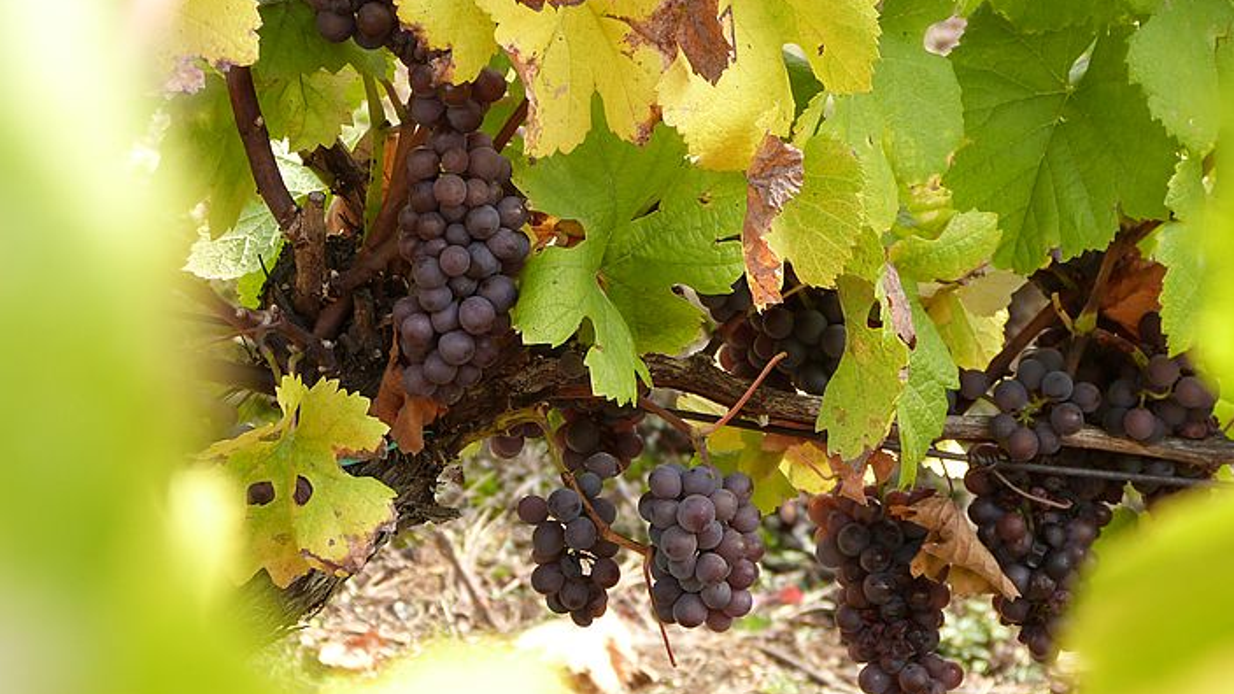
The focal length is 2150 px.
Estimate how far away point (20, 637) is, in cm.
39.3
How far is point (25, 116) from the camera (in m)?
0.391
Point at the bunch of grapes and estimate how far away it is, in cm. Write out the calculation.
Pixel: (1075, 502)
Edges: (1001, 617), (1152, 312)
Size in pixels = √((1152 − 1001)² + (617 − 312)²) = 340 px
Physical size ≈ 18.5 cm
Distance = focal length × physical size ÷ size in pixels = 2150 × 18.5 ÷ 340 = 117.0 cm
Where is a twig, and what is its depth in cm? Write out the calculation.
Pixel: (260, 148)
Edges: (232, 65), (291, 240)
Size in pixels = √((291 − 232)² + (240 − 65)²) = 185 px
Physical size ≈ 8.4 cm
Distance = focal length × physical size ÷ size in pixels = 2150 × 8.4 ÷ 185 = 97.6 cm
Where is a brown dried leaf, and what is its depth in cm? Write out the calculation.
Pixel: (765, 211)
Edges: (758, 307), (777, 137)
Size in pixels = √((777 − 758)² + (307 − 137)²) = 171 px
Physical size ≈ 7.3 cm
Distance = focal length × physical size ÷ size in pixels = 2150 × 7.3 ÷ 171 = 91.8 cm
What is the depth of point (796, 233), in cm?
96.0
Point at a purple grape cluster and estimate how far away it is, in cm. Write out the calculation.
Pixel: (456, 244)
Edges: (449, 402), (481, 72)
Size in pixels = √((481 − 449)² + (402 − 72)²) = 332 px
Physical size ≈ 14.6 cm
Distance = focal length × physical size ÷ size in pixels = 2150 × 14.6 ÷ 332 = 94.5 cm
